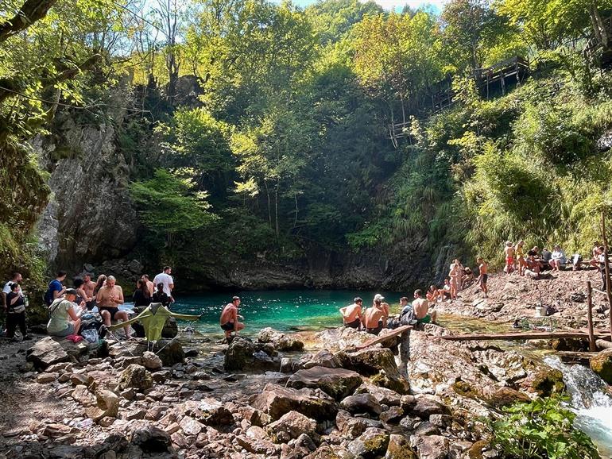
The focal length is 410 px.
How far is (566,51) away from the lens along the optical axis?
70.2 ft

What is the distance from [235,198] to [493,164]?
15821 millimetres

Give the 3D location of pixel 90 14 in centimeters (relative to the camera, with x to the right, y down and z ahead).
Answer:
(-410, -409, 785)

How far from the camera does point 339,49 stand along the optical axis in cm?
3653

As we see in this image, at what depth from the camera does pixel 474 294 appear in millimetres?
16984

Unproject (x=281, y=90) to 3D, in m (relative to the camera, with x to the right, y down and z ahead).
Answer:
(-1.74, -9.96, 29.66)

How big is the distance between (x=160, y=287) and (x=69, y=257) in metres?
12.3

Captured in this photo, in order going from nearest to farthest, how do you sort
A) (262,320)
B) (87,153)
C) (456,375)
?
(456,375) < (262,320) < (87,153)

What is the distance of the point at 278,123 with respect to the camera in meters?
27.2

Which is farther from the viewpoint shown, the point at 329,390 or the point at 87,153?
the point at 87,153

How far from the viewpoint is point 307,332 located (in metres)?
13.4

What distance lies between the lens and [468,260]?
798 inches

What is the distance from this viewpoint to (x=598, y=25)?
2127 cm

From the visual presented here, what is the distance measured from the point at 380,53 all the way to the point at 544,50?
33.1 feet

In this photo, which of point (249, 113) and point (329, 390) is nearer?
point (329, 390)

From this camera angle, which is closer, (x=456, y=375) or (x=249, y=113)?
(x=456, y=375)

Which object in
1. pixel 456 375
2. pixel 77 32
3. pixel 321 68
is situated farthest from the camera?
pixel 321 68

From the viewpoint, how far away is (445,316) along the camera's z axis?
15.5 m

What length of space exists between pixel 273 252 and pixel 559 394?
21206 mm

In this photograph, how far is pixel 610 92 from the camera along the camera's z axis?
18.3m

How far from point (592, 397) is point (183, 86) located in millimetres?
34121

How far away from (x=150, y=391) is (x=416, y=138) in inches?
955

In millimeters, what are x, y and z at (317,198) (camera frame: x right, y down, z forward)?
(805, -2137, 28859)
